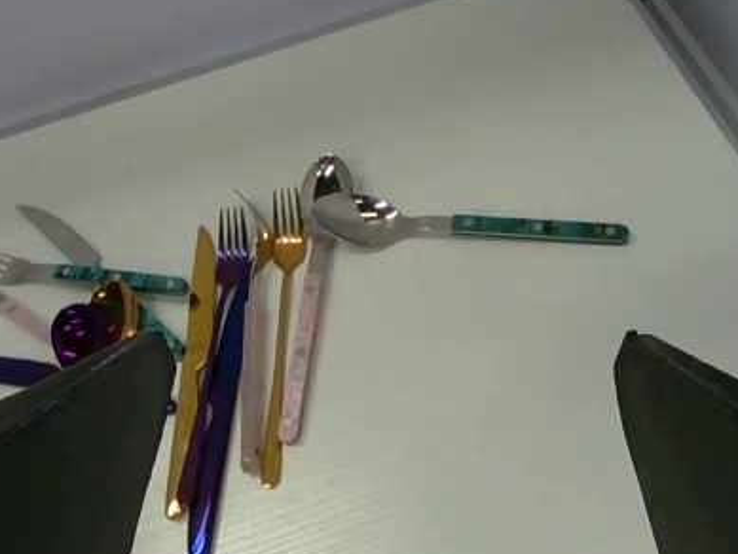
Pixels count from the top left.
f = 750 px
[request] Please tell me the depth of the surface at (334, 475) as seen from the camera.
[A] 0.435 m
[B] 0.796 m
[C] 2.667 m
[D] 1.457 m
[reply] [A] 0.435 m
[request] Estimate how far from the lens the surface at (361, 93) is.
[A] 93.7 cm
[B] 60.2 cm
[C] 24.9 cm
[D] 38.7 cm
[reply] [B] 60.2 cm
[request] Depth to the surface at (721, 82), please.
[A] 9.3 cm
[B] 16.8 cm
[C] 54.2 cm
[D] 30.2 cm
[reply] [C] 54.2 cm
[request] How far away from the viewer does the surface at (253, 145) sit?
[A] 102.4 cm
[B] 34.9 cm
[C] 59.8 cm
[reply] [C] 59.8 cm
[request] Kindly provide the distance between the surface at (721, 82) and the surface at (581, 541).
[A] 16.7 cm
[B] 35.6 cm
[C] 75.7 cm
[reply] [B] 35.6 cm
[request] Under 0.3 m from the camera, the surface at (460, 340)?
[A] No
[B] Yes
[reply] [A] No
